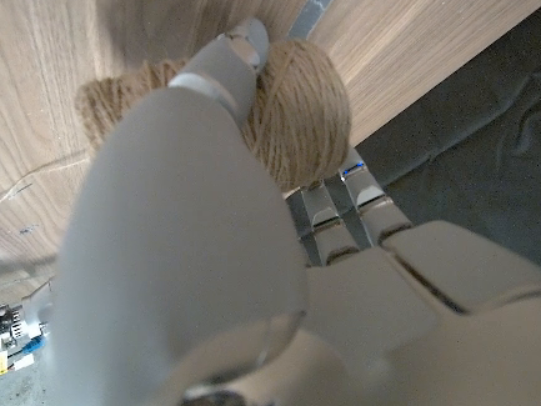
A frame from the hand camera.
> How far back from the spot at pixel 106,21 is the spot at pixel 315,30 along the optical axis?
In this image, the spot at pixel 315,30 is behind the spot at pixel 106,21 by roughly 6.2cm.
> The spot at pixel 539,246 and the spot at pixel 395,6: which one is nearer to the camera?
Of the spot at pixel 539,246 and the spot at pixel 395,6, nearest the camera position is the spot at pixel 395,6.
> quick check: the spot at pixel 349,48 or the spot at pixel 534,41 closer to cam?
Looking at the spot at pixel 349,48 and the spot at pixel 534,41, what sits nearer the lens is the spot at pixel 349,48.
> For the log: distance between the spot at pixel 106,21 and the spot at pixel 315,30?
The segment joining the spot at pixel 106,21 and the spot at pixel 315,30 has a length of 14.0cm.
> At what distance from the camera does the spot at pixel 24,158 appear?
Looking through the camera, the spot at pixel 24,158 is about 21.8cm away.
> Distance, the spot at pixel 395,6 to the spot at pixel 534,41?
The spot at pixel 395,6 and the spot at pixel 534,41 sit about 19.6cm from each other.
> how far the spot at pixel 349,48 from the spot at pixel 24,158
Measured in 3D, the distance from the spot at pixel 349,48 to the spot at pixel 24,158 is 28.3cm.
